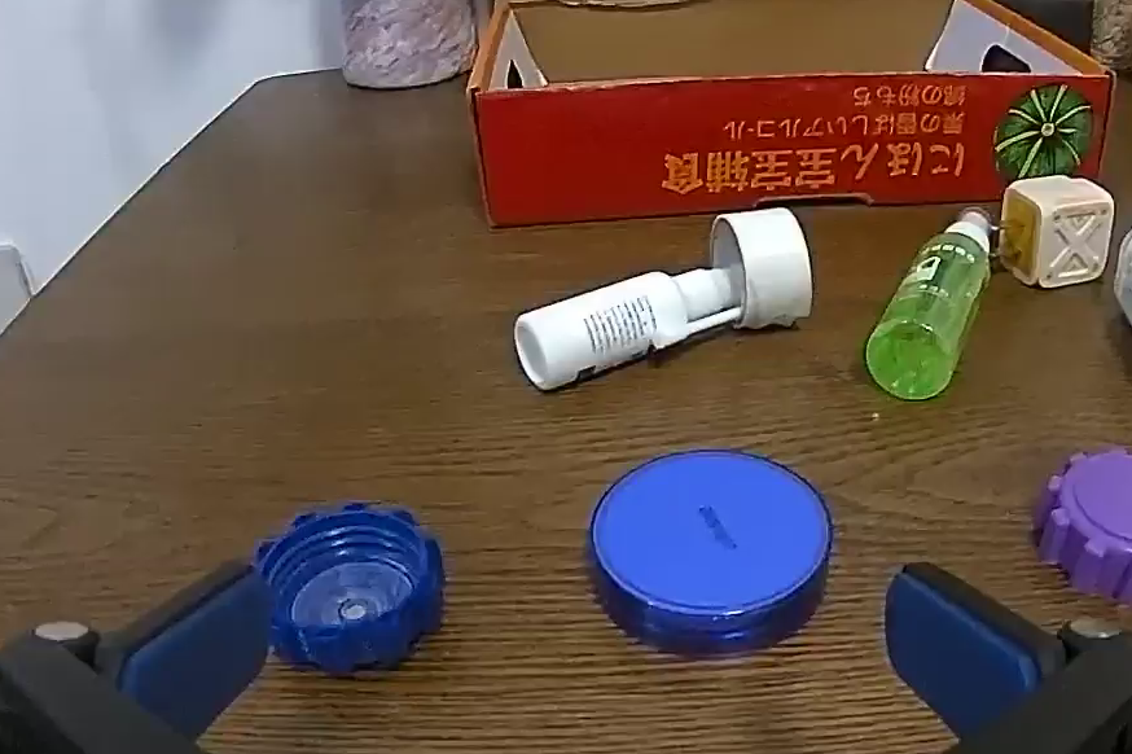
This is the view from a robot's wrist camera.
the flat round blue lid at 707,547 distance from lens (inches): 10
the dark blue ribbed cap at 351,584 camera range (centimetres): 25
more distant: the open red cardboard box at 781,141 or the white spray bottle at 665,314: open red cardboard box
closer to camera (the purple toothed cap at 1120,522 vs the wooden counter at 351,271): purple toothed cap
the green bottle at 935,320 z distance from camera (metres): 0.32
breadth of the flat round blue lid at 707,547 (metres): 0.07
